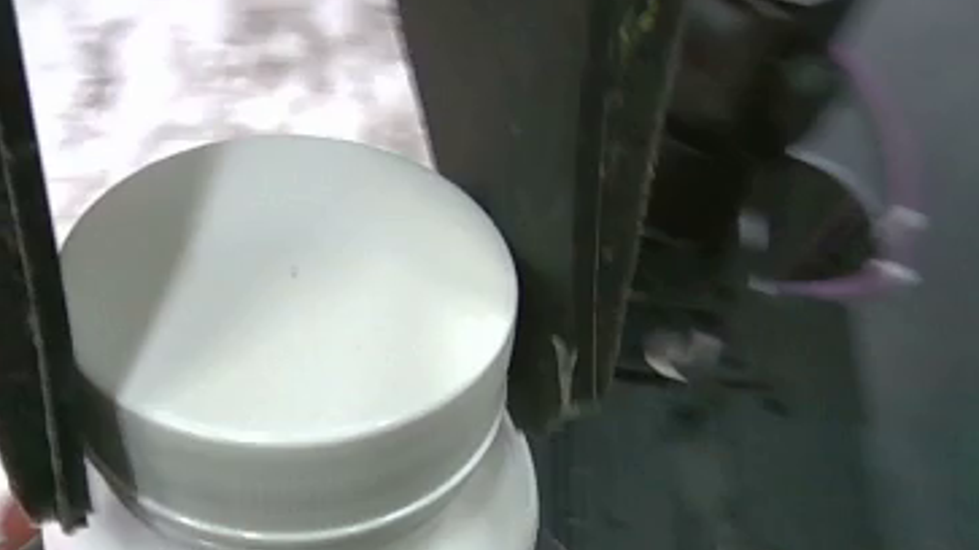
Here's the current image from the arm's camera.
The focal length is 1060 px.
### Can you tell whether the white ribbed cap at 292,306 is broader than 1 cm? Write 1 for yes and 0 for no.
1

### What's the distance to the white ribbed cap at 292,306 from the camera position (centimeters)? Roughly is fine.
9 cm

